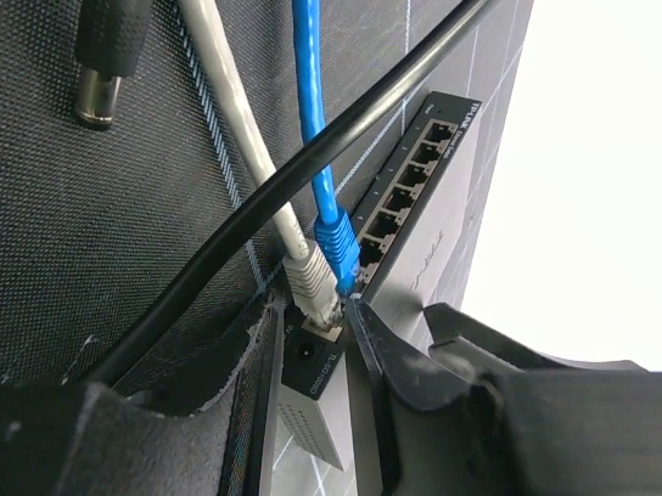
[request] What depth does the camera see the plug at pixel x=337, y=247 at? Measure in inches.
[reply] 5.8 inches
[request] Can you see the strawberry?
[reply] no
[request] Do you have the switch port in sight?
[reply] yes
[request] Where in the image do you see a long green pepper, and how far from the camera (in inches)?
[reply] not in the image
